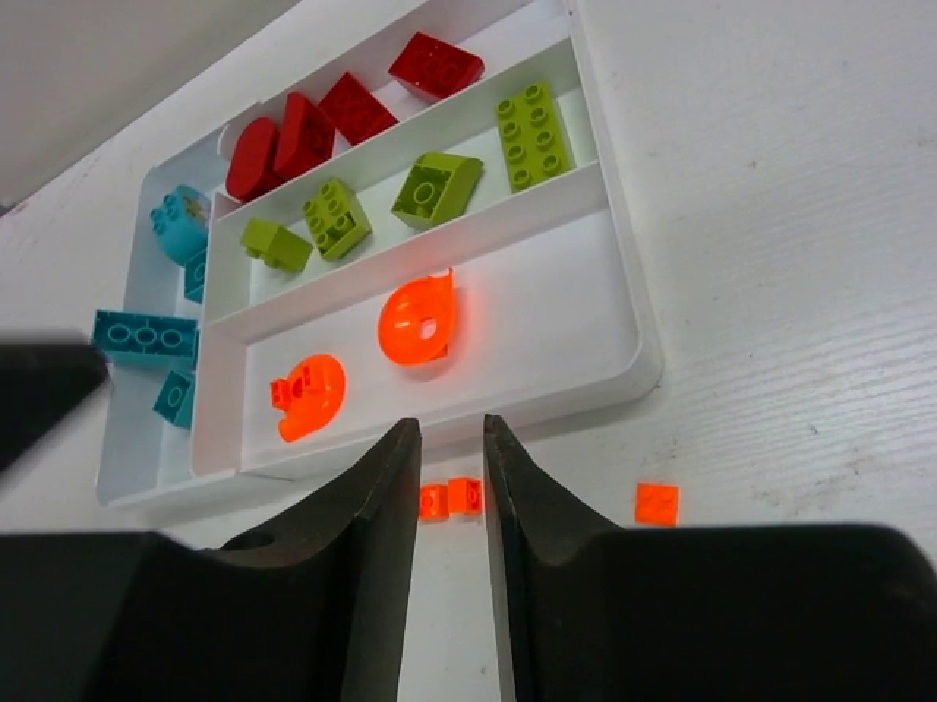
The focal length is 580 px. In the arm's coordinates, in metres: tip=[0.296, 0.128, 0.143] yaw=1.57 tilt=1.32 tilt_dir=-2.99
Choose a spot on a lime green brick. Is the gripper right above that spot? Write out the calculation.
Lime green brick: at (535, 145)
Spot straight below the gripper: (607, 495)
Error right in the picture: about -0.009 m
Error up in the picture: about 0.172 m
Picture right, in the arm's axes = (cos(yaw), sin(yaw)) = (cos(1.57), sin(1.57)) = (0.001, 1.000)
Picture up, in the arm's axes = (-sin(yaw), cos(yaw)) = (-1.000, 0.001)
Move = error right * picture right + error up * picture up = -0.009 * (0.001, 1.000) + 0.172 * (-1.000, 0.001) = (-0.172, -0.009) m
New position = tip + move = (0.296, 0.128) + (-0.172, -0.009) = (0.124, 0.119) m
Length of the move = sqrt((-0.172)^2 + (-0.009)^2) = 0.172 m
Lined up (within 0.02 m)? 0.172 >= 0.02, so no
